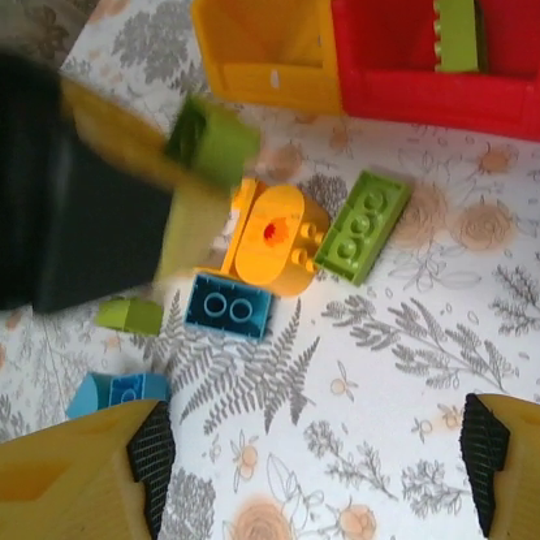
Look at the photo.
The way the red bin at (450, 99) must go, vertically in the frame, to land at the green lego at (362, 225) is down.
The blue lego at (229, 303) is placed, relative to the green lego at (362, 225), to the left in this shot.
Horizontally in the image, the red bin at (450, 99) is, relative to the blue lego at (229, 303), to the right.
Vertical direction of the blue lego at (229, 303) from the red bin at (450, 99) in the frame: down
